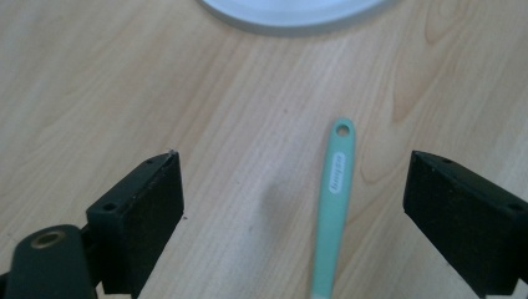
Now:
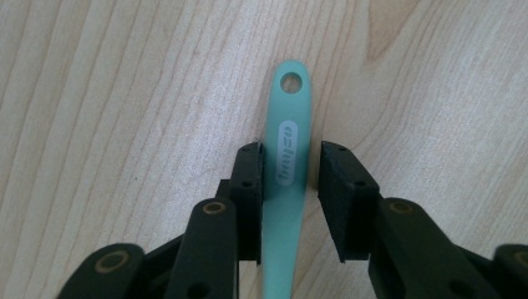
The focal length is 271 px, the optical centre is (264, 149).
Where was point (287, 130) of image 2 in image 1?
[338, 158]
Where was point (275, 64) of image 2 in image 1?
[333, 120]
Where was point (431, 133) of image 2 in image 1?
hidden
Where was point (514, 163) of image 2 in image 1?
hidden
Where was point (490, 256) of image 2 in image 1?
hidden
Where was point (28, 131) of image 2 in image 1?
[181, 148]
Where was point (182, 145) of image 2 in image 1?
[270, 164]
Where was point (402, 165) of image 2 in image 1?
hidden
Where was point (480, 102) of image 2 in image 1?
[475, 153]
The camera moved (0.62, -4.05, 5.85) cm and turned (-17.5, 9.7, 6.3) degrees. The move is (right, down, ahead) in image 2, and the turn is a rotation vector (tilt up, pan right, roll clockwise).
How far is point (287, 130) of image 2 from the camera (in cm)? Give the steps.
Match in image 1: (338, 158)
Lens distortion: small
Without the rotation = (338, 158) rotated by (17.5, -9.7, -6.3) degrees = (288, 68)
Disparity in y = 68 - 130 = -62 px
Pixels from centre = 68 - 149 = -81 px
Depth = (focal length × move down - pixels from centre × move ahead) / disparity = (271 × (-4.05) - (-81) × 5.85) / (-62) = (-1097.55 - (-473.85)) / (-62) = -623.7 / (-62) = 10.1 cm
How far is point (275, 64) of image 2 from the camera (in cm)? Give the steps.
Match in image 1: (333, 120)
Lens distortion: small
Without the rotation = (333, 120) rotated by (17.5, -9.7, -6.3) degrees = (281, 27)
Disparity in y = 27 - 64 = -37 px
Pixels from centre = 27 - 149 = -122 px
Depth = (focal length × move down - pixels from centre × move ahead) / disparity = (271 × (-4.05) - (-122) × 5.85) / (-37) = (-1097.55 - (-713.7)) / (-37) = -383.85 / (-37) = 10.4 cm
